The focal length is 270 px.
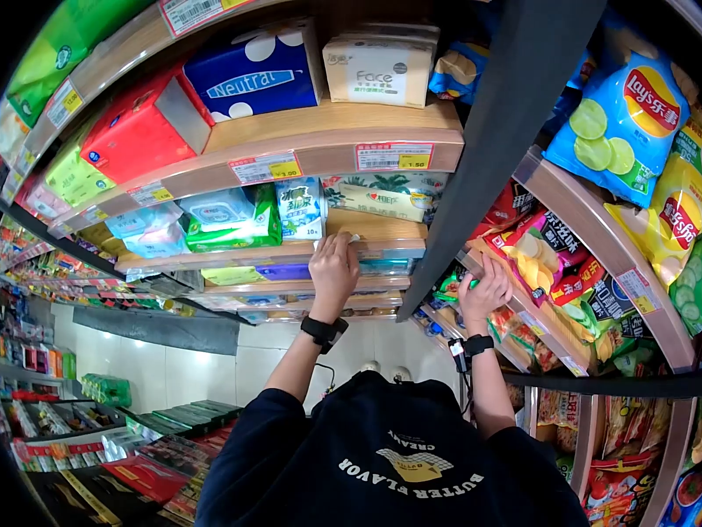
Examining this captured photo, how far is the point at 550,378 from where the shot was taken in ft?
1.42

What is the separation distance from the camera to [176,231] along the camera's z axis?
16.84 inches

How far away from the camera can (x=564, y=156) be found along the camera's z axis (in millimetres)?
171

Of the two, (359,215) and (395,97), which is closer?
(395,97)

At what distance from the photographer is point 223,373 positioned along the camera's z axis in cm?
132.1

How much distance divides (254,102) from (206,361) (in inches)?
59.94

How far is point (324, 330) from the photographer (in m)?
0.40

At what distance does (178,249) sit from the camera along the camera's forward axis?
1.491 feet

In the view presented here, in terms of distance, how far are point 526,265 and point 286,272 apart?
0.52 metres

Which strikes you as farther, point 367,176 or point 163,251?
point 163,251

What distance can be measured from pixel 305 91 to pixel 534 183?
250mm

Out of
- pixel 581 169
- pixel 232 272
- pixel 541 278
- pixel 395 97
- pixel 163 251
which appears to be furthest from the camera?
pixel 232 272

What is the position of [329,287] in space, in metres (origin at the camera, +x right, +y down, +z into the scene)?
(-0.032, 0.036, 0.402)

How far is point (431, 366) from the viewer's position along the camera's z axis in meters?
1.26

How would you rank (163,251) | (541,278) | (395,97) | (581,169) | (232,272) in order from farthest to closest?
(232,272) → (163,251) → (541,278) → (395,97) → (581,169)

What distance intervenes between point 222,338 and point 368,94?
1.50 meters

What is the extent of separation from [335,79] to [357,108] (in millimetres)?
40

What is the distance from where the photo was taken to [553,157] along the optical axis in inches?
7.07

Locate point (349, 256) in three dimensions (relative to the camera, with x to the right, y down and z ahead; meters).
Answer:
(-0.002, -0.012, 0.425)

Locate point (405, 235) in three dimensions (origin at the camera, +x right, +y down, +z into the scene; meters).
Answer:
(0.094, -0.048, 0.461)

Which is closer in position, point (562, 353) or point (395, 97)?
point (395, 97)

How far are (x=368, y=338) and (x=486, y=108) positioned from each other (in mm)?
1237

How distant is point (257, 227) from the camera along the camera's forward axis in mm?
429
